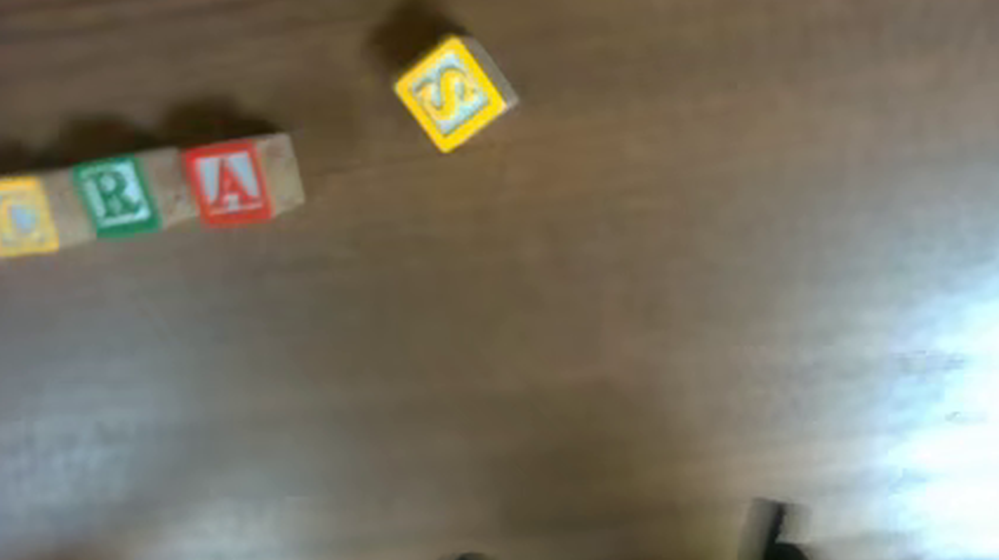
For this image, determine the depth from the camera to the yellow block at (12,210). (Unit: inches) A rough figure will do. 12
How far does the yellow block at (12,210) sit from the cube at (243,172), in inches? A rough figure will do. 4
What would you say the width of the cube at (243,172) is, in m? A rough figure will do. 0.04
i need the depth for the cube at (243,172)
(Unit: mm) 289
